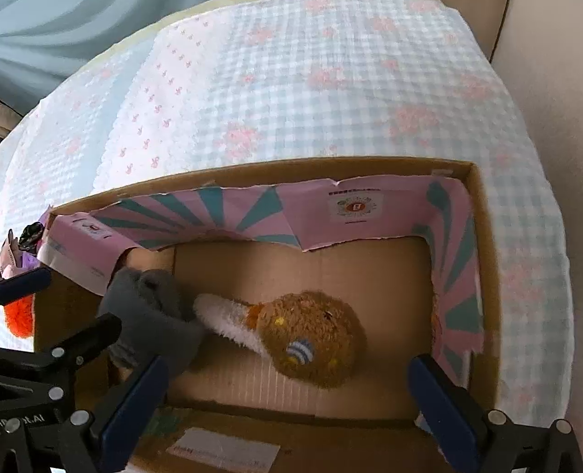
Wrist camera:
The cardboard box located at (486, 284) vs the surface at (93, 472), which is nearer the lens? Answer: The surface at (93, 472), I think.
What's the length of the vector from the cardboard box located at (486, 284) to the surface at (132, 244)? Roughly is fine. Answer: Roughly 271 millimetres in a straight line.
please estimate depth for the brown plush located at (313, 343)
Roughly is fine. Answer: Roughly 158 millimetres from the viewpoint.
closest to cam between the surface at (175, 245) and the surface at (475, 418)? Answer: The surface at (475, 418) sits closer.
